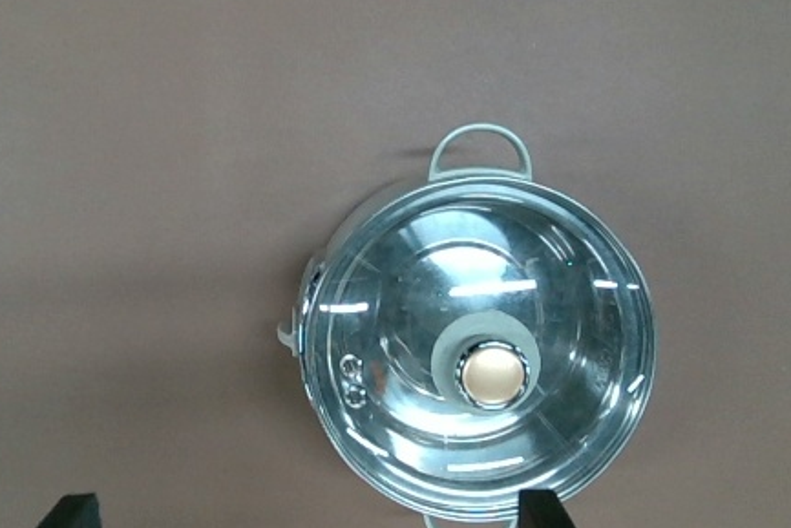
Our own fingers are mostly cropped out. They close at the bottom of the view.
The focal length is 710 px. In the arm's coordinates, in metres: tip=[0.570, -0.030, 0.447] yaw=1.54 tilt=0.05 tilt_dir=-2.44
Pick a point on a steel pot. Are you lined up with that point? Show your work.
Steel pot: pixel (468, 333)
Where the gripper would land: (353, 289)
Gap right in the image ≈ 0.075 m
Gap up in the image ≈ -0.020 m
Image right, in the arm's axes = (cos(yaw), sin(yaw)) = (cos(1.54), sin(1.54)) = (0.031, 1.000)
Image up, in the arm's axes = (-sin(yaw), cos(yaw)) = (-1.000, 0.031)
Move = gap right × image right + gap up × image up = 0.075 × (0.031, 1.000) + (-0.020) × (-1.000, 0.031) = (0.022, 0.074) m
New position = tip + move = (0.570, -0.030) + (0.022, 0.074) = (0.592, 0.044) m
Length of the move = √(0.022² + 0.074²) = 0.077 m
Lined up (within 0.02 m)? 0.077 ≥ 0.02, so no
